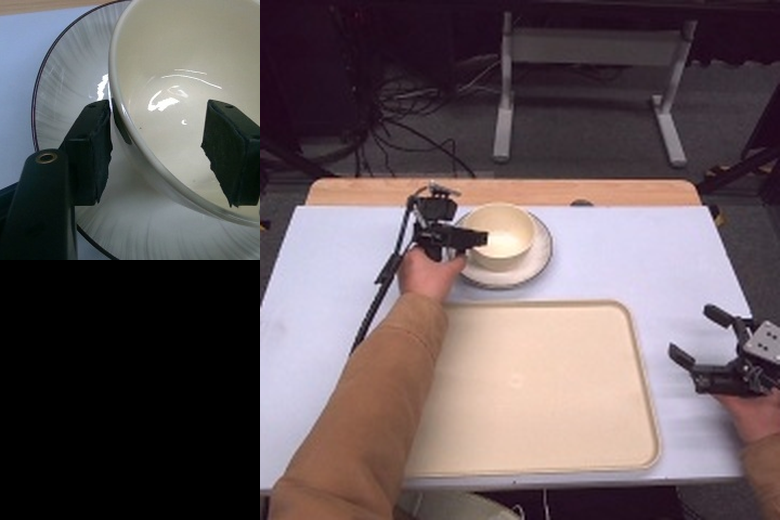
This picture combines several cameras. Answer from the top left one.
| the bowl located at (x=238, y=70) camera distance | 5.9 inches |
| depth reading for the point at (x=140, y=61) | 5.1 inches |
| nearer of the point at (x=207, y=170) and the point at (x=31, y=199) | the point at (x=31, y=199) |
